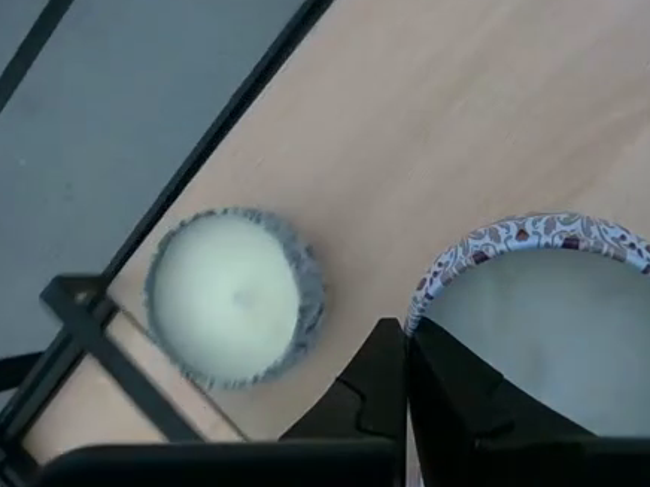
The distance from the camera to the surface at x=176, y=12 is 105.3 centimetres.
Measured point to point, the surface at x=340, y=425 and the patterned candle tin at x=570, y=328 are 7.1 centimetres apart.
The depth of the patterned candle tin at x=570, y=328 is 10.6 centimetres.
